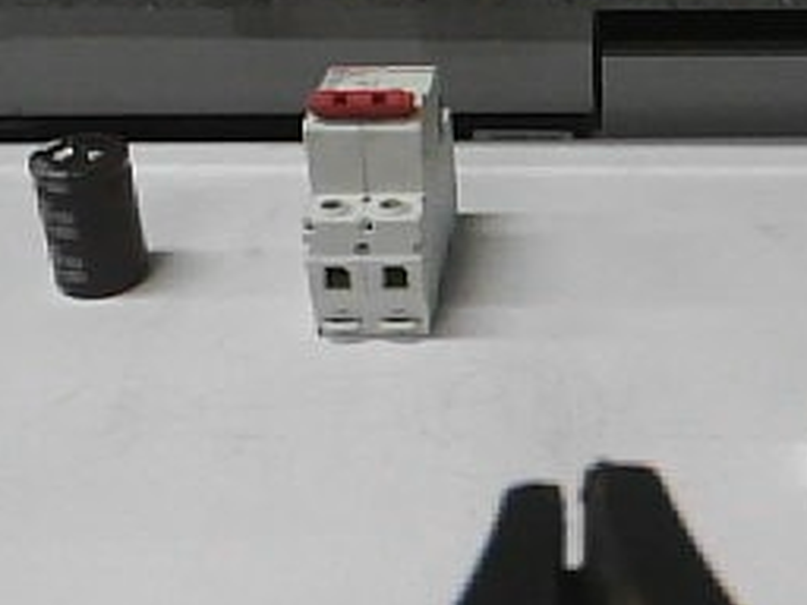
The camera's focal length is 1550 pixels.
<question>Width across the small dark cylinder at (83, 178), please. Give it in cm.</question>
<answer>2.8 centimeters</answer>
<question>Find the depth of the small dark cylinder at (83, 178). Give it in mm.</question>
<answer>483 millimeters</answer>
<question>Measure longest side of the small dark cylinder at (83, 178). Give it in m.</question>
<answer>0.052 meters</answer>
